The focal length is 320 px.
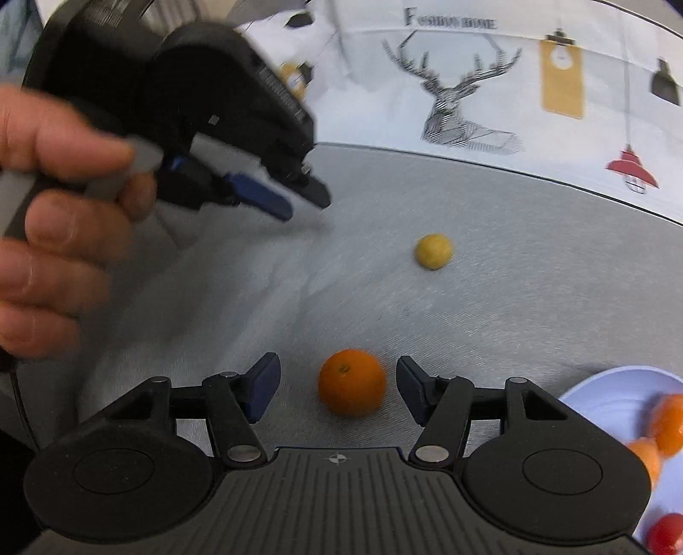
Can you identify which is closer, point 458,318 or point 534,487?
point 534,487

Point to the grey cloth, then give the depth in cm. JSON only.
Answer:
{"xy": [512, 278], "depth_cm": 21.1}

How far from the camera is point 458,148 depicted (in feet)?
1.062

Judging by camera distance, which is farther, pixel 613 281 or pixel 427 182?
pixel 427 182

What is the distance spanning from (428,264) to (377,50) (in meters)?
0.360

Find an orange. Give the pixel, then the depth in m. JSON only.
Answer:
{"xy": [351, 387], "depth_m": 0.161}

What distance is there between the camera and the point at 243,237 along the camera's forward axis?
0.290 m

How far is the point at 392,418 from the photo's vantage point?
16.9cm

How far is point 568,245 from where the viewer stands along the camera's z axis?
0.217 m

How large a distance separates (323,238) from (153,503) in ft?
0.806

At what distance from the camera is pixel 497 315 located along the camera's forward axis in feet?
0.643

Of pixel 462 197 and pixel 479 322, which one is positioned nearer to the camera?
pixel 479 322

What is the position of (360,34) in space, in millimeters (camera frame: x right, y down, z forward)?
(32, -372, 365)

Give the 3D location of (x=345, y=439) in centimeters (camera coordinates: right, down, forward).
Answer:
(0.3, 8.6, 16.6)

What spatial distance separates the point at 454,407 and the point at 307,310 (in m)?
0.162

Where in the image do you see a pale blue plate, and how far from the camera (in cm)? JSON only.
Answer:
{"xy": [605, 389], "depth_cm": 13.0}

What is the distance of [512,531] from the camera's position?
0.034 metres

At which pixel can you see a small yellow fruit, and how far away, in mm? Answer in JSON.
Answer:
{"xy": [432, 251], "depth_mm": 222}

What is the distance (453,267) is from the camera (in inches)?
8.99

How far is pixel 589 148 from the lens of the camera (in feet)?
0.888

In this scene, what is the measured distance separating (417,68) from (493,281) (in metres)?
0.339
